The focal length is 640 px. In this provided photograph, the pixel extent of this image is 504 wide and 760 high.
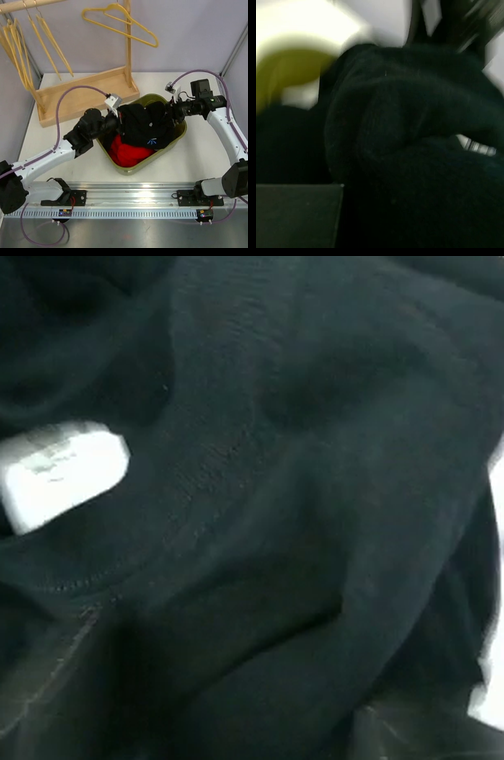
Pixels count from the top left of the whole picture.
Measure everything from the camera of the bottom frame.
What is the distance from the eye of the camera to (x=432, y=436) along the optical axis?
10.9 centimetres

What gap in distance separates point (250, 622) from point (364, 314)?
2.41 inches

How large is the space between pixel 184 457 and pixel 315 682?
0.055 metres

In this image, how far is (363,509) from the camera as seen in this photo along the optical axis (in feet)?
0.369

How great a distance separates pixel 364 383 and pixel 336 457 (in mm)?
14

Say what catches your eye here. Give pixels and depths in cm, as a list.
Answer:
- small white label (58, 473): 18.1 cm

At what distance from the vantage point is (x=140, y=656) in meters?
0.136

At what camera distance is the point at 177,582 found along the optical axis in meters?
0.135

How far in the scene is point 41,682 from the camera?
9.7 centimetres

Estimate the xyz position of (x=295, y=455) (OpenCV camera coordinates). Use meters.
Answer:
(0.008, -0.010, 0.124)

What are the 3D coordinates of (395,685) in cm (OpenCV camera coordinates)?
(2.2, 2.7, 9.8)

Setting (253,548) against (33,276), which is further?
(33,276)

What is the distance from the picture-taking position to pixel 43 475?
18.1 cm

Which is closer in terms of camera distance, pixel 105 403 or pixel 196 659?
pixel 196 659

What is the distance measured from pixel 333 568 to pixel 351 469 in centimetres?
1.8

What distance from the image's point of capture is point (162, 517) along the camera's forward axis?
140mm

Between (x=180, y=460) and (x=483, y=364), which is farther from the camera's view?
(x=180, y=460)

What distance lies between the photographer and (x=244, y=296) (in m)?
0.126
